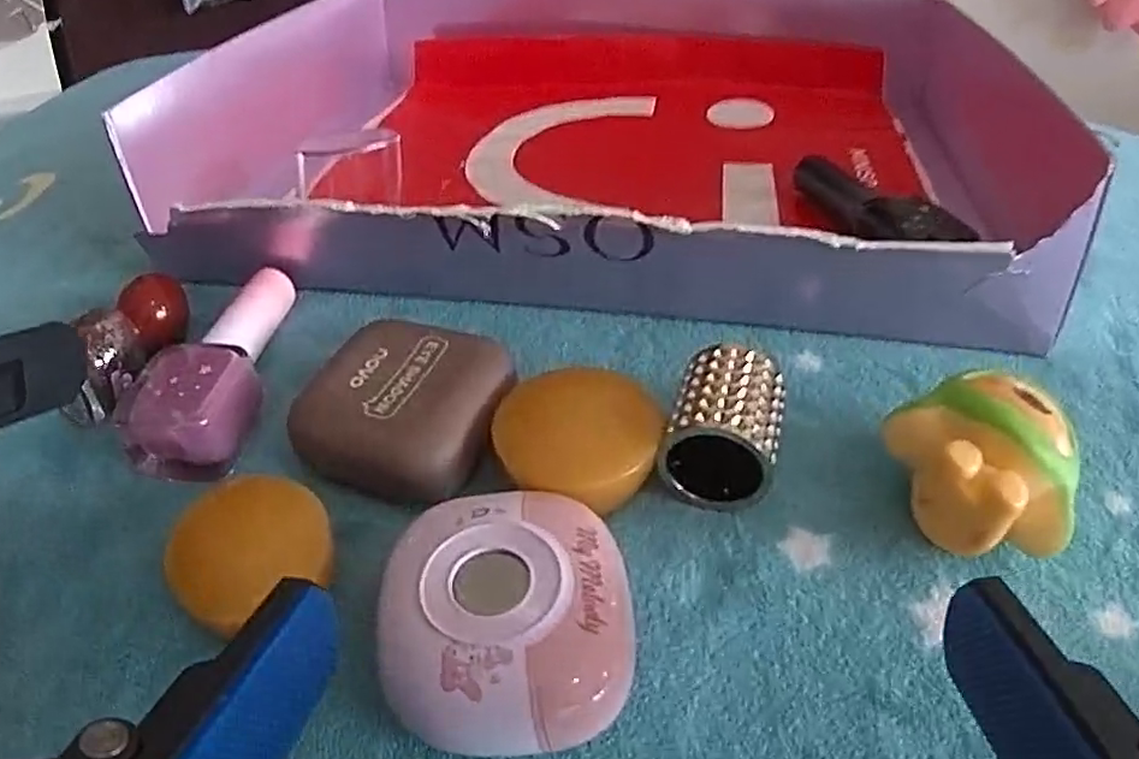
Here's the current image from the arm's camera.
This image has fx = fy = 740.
1. Ranking the objects by how close they appear to the image's bottom edge, closest first, does the pink oval gadget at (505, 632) rank above the green-yellow toy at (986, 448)?
yes
2. In the camera's view, should the gripper head right or left to get from the purple nail polish bottle at (191, 409) to the pink oval gadget?
right
3. Between the pink oval gadget and the purple nail polish bottle at (191, 409), which has the larger pixel column number, counting from the image's left edge: the pink oval gadget or the purple nail polish bottle at (191, 409)?
the pink oval gadget
4. Taking x as the pixel column, increasing rightward, which object would argmin over x return: the studded cylinder at (727, 426) or the green-yellow toy?
the studded cylinder
5. After releasing the studded cylinder at (727, 426), which way in the camera image should the wrist move to get to the green-yellow toy, left or right?
right
